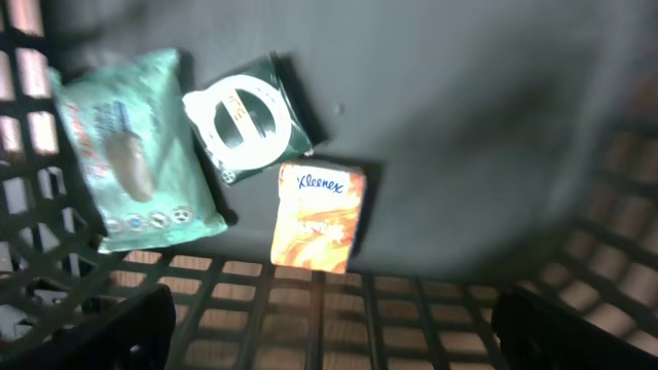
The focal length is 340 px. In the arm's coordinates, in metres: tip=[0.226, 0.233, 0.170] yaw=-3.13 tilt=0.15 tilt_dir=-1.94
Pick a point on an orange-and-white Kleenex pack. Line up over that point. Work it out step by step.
Orange-and-white Kleenex pack: pixel (321, 189)
Spot straight below the gripper: (320, 178)
Offset right in the picture ~ 0.001 m
Offset up in the picture ~ -0.007 m
Picture right, in the arm's axes = (cos(yaw), sin(yaw)) = (cos(-3.13), sin(-3.13)) = (-1.000, -0.012)
Picture up, in the arm's axes = (-sin(yaw), cos(yaw)) = (0.012, -1.000)
Move = offset right * picture right + offset up * picture up = 0.001 * (-1.000, -0.012) + (-0.007) * (0.012, -1.000) = (-0.001, 0.007) m
Target = tip + move = (0.226, 0.233) + (-0.001, 0.007) = (0.225, 0.240) m
Length of the move = sqrt((-0.001)**2 + 0.007**2) = 0.007 m
Lined up already (within 0.02 m)? 0.007 < 0.02, so yes
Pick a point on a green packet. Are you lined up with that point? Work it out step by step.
Green packet: pixel (119, 104)
Spot straight below the gripper: (320, 178)
Offset right in the picture ~ -0.115 m
Offset up in the picture ~ 0.045 m
Picture right, in the arm's axes = (cos(yaw), sin(yaw)) = (cos(-3.13), sin(-3.13)) = (-1.000, -0.012)
Picture up, in the arm's axes = (-sin(yaw), cos(yaw)) = (0.012, -1.000)
Move = offset right * picture right + offset up * picture up = -0.115 * (-1.000, -0.012) + 0.045 * (0.012, -1.000) = (0.116, -0.044) m
Target = tip + move = (0.226, 0.233) + (0.116, -0.044) = (0.342, 0.189) m
Length of the move = sqrt(0.116**2 + (-0.044)**2) = 0.124 m
Lined up (within 0.02 m)? 0.124 >= 0.02, so no
